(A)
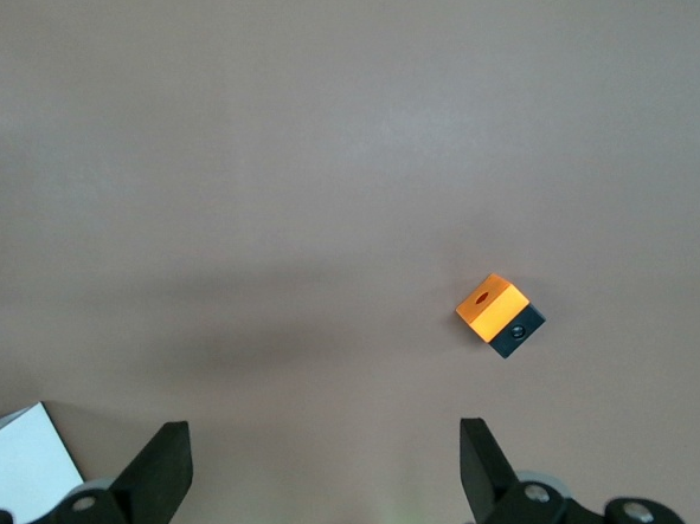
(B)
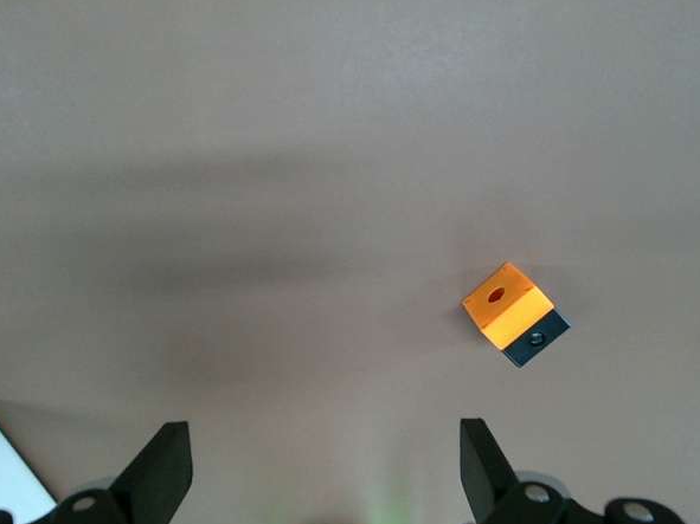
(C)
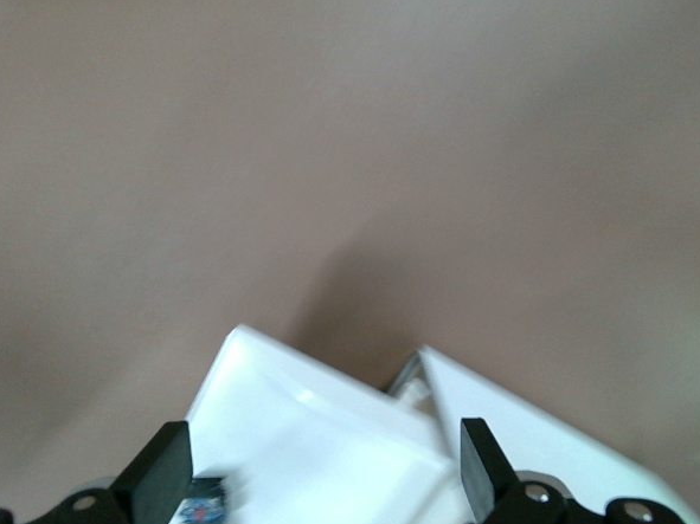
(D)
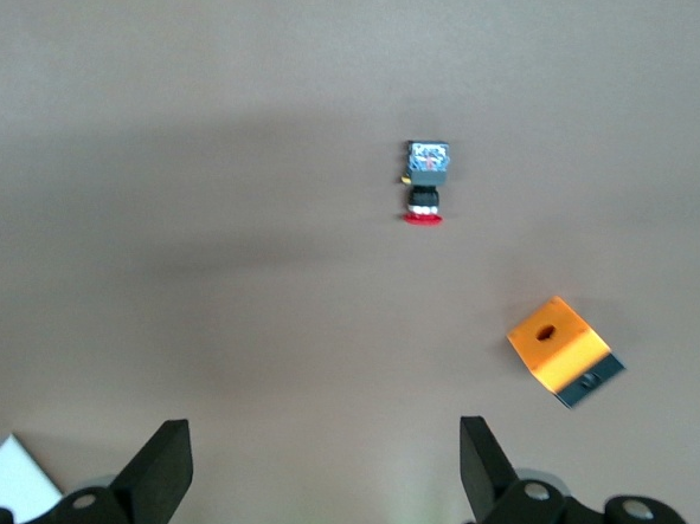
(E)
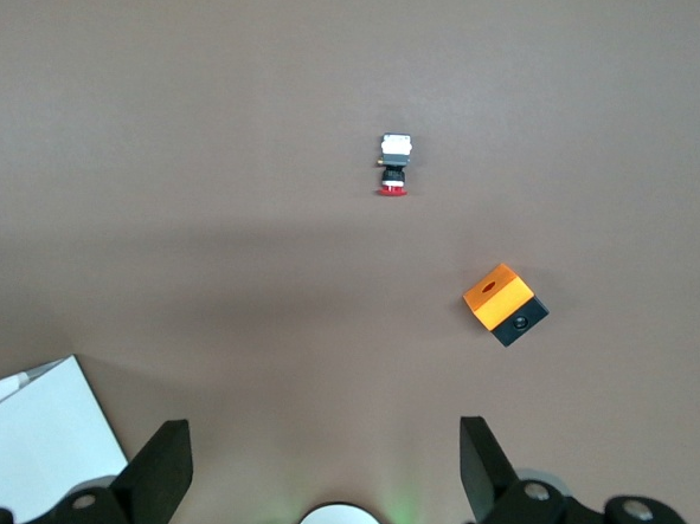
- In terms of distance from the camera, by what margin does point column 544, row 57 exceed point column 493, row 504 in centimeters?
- approx. 45.0 cm
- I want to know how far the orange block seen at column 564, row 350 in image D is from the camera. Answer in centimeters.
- approx. 43.5 cm
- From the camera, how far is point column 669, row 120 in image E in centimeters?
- approx. 57.2 cm
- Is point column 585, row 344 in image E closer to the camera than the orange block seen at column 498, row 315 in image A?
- no
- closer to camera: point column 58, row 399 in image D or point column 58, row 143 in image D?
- point column 58, row 143 in image D
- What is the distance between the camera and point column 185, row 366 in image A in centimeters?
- approx. 62.9 cm
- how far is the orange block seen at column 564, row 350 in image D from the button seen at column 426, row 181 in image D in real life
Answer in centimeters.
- approx. 20.9 cm
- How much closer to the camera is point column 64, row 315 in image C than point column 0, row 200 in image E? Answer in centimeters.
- 10.9 cm
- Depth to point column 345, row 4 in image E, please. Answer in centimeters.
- approx. 56.4 cm
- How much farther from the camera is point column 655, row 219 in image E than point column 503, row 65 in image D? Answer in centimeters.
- 19.4 cm
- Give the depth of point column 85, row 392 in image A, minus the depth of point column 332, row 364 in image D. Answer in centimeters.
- 11.7 cm
